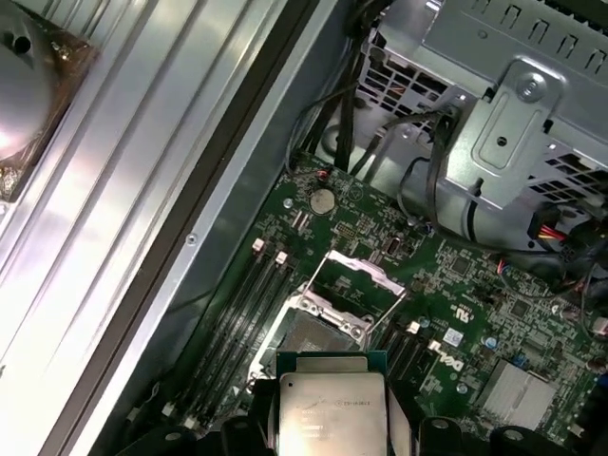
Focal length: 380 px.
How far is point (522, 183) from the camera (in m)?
0.221
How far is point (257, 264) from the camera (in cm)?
30.3
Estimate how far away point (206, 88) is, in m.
0.339
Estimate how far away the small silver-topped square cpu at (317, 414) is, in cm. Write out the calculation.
Physical span ≈ 4.2 cm
Opposite edges: (279, 414), (386, 414)
Apparent span = 386 − 279 = 107 px
Distance from the camera = focal length × physical span / apparent span = 380 × 4.2 / 107 = 14.9 cm
